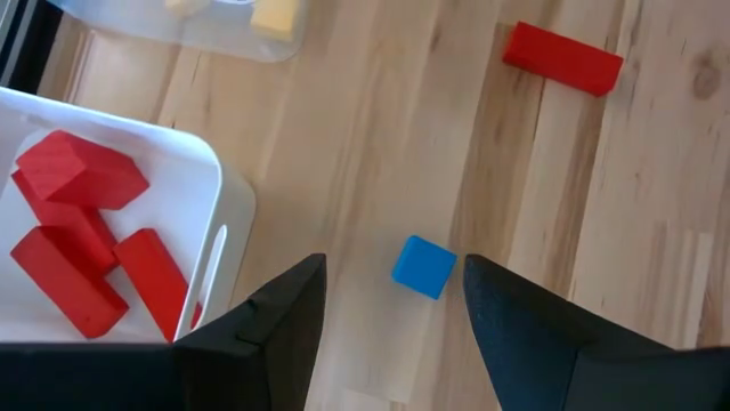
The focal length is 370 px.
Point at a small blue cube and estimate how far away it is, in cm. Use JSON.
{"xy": [424, 266], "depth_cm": 22.6}
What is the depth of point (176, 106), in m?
0.271
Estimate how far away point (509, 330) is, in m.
0.081
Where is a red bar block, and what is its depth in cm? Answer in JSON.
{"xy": [82, 175], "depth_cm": 20.5}
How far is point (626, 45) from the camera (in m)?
0.267
